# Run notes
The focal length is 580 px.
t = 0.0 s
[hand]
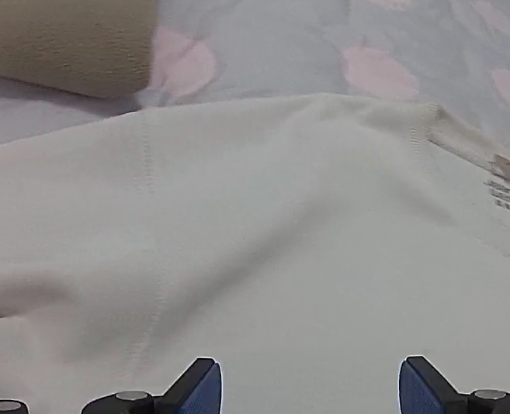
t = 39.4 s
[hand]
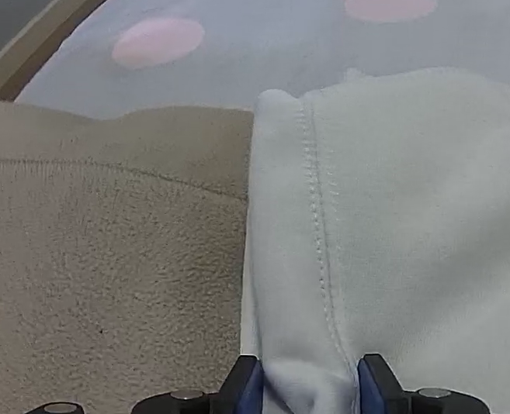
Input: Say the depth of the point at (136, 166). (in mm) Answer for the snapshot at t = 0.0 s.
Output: Somewhere near 326 millimeters.
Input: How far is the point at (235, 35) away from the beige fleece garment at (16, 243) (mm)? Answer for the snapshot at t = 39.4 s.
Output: They're about 298 millimeters apart.
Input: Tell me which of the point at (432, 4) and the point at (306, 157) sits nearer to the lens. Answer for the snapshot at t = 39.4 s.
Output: The point at (306, 157).
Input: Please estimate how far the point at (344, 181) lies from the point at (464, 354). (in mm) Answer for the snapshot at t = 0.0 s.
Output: ~135 millimeters
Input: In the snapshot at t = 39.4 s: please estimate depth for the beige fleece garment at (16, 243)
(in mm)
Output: I'd estimate 187 millimeters.
